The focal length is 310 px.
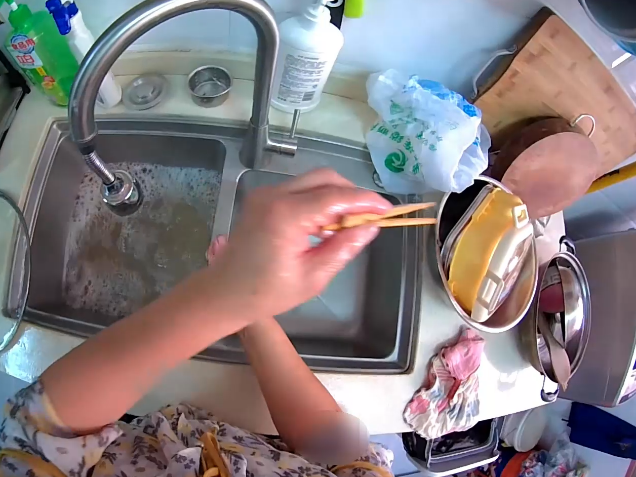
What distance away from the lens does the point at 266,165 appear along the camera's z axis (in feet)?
1.721

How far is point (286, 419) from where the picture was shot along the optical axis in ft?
1.077

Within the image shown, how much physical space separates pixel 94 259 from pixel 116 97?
33.5cm

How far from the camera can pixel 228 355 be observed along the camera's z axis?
1.339 feet

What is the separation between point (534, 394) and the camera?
1.803 ft

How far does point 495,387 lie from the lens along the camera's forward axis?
55.8 centimetres

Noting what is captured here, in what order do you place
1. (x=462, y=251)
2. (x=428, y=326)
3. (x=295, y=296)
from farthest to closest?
(x=428, y=326) > (x=462, y=251) > (x=295, y=296)

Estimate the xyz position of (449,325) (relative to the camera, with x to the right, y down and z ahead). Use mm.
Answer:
(235, 147, 497)

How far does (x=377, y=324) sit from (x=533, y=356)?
34.1 centimetres

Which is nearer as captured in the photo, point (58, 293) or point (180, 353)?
point (180, 353)

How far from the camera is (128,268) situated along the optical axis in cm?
54.1

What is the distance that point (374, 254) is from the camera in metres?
0.658

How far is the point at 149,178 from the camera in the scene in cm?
57.8

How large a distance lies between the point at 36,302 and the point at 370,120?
33.05 inches

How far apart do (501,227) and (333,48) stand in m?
0.348

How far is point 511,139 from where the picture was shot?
0.467 m

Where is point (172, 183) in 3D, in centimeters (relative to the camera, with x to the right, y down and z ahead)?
(-30.0, -12.1, 59.2)

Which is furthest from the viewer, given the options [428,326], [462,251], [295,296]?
[428,326]

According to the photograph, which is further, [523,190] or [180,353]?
[523,190]

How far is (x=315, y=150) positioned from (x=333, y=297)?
0.320 m

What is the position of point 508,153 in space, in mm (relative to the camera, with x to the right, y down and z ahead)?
(349, -160, 474)

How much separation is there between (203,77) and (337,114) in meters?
0.258
